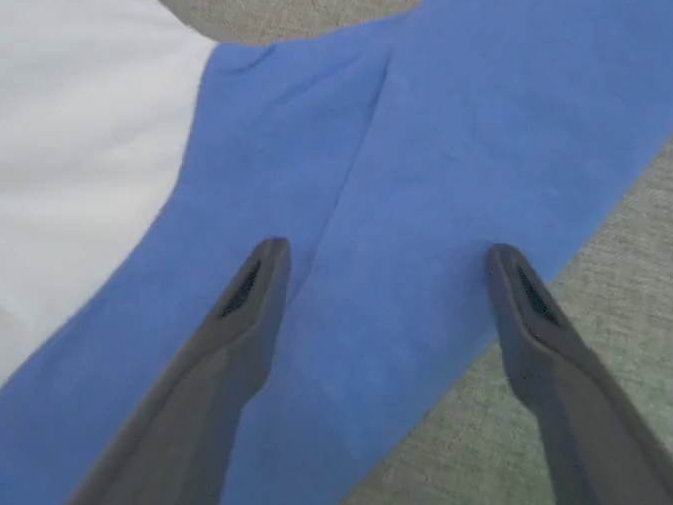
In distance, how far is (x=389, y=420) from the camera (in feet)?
0.359

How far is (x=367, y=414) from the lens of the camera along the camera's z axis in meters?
0.110

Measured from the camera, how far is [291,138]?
133 mm

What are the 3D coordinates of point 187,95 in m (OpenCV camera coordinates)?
(-0.043, -0.045, 0.141)

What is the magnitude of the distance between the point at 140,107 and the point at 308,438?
0.104m

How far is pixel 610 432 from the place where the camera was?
66 mm

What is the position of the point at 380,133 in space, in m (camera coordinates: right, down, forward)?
(0.012, -0.031, 0.126)

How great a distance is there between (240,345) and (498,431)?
57mm

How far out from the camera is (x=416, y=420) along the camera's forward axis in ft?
0.358

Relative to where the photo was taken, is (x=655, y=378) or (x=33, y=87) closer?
(x=655, y=378)

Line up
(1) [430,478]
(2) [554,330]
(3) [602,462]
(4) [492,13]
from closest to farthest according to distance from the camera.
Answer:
(3) [602,462] → (2) [554,330] → (1) [430,478] → (4) [492,13]

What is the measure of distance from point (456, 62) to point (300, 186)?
53 millimetres

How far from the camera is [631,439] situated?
6.5cm

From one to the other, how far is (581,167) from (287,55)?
0.083 metres

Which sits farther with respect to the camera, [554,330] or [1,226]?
[1,226]

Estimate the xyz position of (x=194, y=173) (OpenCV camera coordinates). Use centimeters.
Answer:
(-4.0, -2.2, 14.0)

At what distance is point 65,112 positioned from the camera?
0.151m

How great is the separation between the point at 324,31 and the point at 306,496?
0.383 ft

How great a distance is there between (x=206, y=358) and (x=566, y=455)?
55 mm

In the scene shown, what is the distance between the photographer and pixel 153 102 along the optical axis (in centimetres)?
14.4

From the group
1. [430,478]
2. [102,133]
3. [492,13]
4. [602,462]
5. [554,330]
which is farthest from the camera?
[102,133]

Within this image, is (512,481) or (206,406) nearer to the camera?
(206,406)

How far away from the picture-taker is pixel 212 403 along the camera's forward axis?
7.5cm
